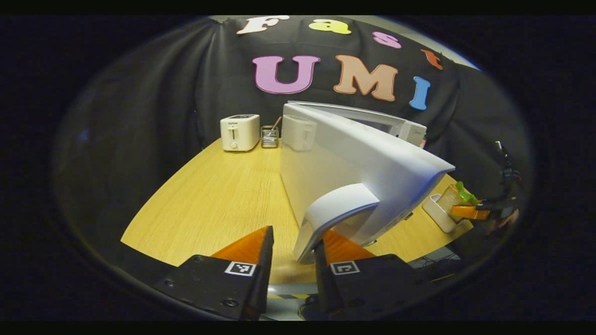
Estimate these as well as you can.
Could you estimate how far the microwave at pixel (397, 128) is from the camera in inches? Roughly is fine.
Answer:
14 inches.
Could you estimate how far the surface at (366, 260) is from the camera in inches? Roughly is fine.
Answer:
3 inches.
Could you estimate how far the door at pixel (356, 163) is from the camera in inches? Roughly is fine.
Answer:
4 inches.
